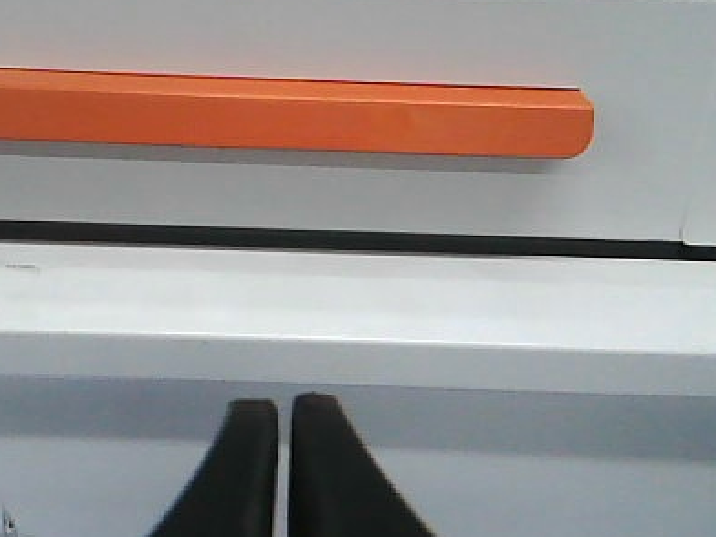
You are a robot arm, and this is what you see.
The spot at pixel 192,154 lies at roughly 36 centimeters from the camera.
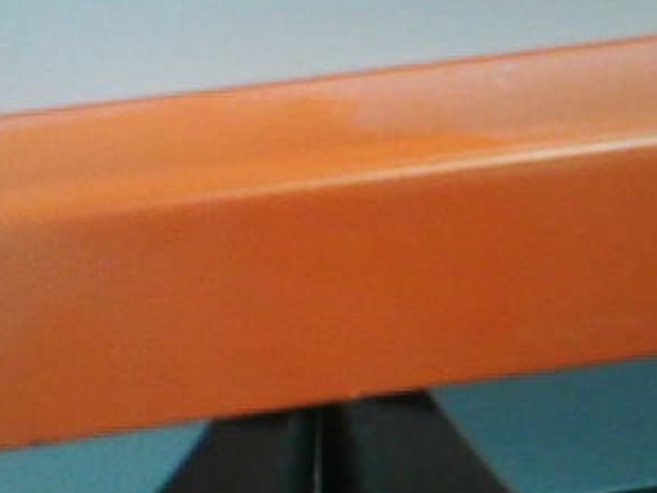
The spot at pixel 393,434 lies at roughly 9 centimeters from the camera.
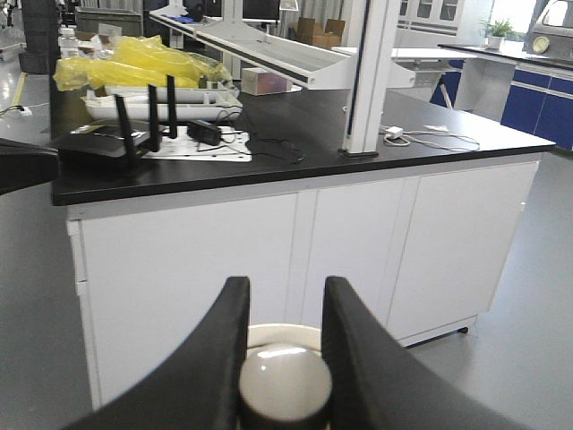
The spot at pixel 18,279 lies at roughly 179 centimeters from the camera.
